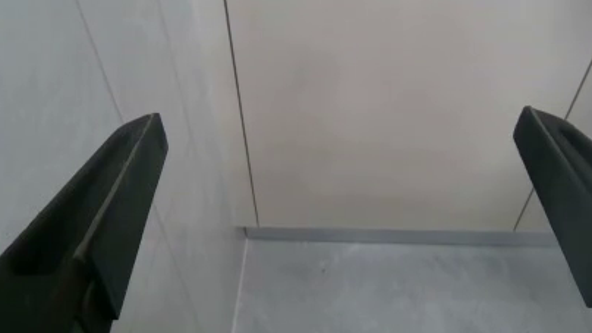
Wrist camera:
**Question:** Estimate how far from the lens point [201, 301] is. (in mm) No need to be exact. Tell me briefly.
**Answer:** Looking through the camera, point [201, 301] is about 555 millimeters away.

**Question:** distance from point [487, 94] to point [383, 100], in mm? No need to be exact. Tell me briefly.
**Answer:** The distance from point [487, 94] to point [383, 100] is 121 millimeters.

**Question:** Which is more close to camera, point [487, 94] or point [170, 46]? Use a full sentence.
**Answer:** Between point [487, 94] and point [170, 46], the one more in the foreground is point [170, 46].

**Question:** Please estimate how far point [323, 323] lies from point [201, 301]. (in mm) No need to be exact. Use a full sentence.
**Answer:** Measured in 3D, the distance from point [323, 323] to point [201, 301] is 268 millimeters.

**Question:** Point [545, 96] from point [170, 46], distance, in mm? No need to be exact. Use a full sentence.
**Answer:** The real-world distance between point [545, 96] and point [170, 46] is approximately 421 millimeters.

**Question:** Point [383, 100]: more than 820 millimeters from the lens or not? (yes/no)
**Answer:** no

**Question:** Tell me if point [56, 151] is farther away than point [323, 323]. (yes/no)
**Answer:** no

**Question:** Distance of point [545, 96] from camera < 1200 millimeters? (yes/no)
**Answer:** yes

